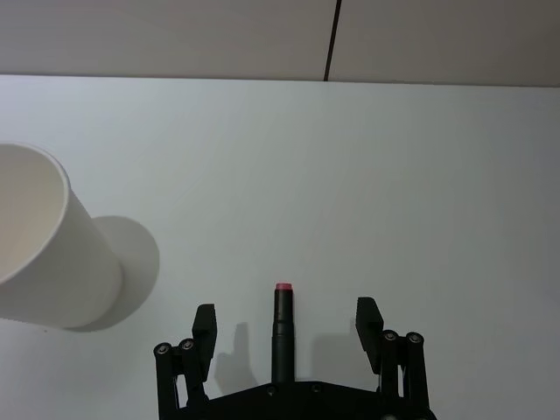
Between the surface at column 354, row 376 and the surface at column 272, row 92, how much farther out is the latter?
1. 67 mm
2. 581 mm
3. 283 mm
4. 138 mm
4. 138 mm
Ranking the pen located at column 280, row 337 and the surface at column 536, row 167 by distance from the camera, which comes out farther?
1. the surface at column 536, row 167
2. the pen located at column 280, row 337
1. the surface at column 536, row 167
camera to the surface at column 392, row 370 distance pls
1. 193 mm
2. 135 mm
2. 135 mm
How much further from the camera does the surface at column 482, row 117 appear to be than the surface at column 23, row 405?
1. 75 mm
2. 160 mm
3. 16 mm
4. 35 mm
2. 160 mm
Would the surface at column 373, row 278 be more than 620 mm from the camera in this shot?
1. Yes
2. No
2. No
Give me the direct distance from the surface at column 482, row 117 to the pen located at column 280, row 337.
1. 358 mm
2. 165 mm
1. 358 mm
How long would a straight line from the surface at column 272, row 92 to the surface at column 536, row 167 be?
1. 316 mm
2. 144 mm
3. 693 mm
1. 316 mm
